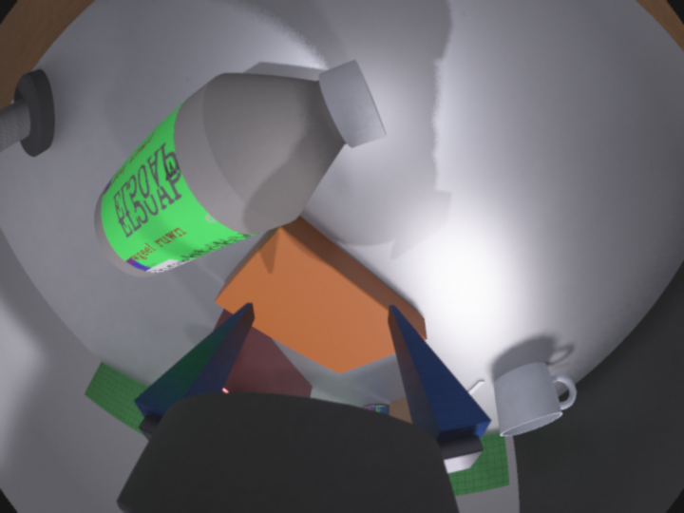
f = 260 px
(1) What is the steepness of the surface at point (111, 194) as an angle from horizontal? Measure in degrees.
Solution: 44
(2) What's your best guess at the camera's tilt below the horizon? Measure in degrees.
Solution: 50
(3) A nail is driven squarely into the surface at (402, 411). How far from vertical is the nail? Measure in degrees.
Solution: 90
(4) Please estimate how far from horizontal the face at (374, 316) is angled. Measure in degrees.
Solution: 0
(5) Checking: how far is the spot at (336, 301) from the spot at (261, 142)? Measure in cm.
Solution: 11
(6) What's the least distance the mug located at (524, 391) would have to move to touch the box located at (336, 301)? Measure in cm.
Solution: 18
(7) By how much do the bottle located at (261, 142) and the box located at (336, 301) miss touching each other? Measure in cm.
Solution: 1
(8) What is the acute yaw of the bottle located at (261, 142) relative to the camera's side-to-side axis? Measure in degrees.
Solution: 23
